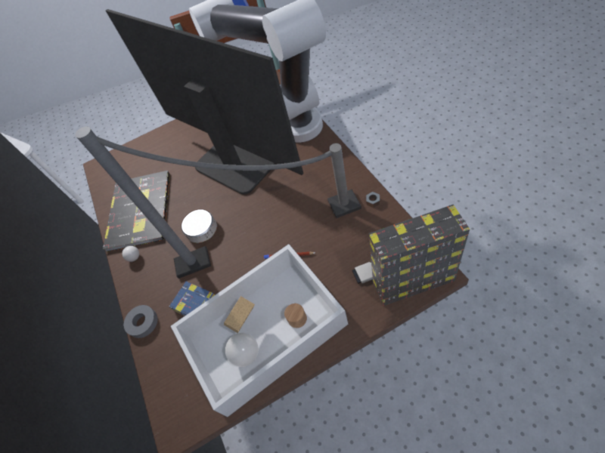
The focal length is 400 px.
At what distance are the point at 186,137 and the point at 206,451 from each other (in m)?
1.033

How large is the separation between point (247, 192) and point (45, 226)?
1.818 ft

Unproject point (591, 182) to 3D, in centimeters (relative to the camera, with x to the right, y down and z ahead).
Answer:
(135.5, -20.8, 190.1)

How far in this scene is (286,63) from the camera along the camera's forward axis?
916 mm

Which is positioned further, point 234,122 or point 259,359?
point 234,122

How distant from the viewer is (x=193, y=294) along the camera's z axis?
36.41 inches

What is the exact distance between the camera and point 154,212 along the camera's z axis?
819mm

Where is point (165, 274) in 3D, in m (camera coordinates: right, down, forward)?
(-0.340, 0.119, 1.003)

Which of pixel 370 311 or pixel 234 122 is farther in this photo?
pixel 234 122

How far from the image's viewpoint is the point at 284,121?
85.0 cm

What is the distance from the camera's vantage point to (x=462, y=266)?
1786mm

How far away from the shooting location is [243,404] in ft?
2.606

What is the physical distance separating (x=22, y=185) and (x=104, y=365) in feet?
1.755

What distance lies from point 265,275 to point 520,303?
4.074ft

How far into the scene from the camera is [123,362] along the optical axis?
1114mm

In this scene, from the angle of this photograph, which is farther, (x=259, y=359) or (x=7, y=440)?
(x=259, y=359)

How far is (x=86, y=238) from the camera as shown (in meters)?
1.325

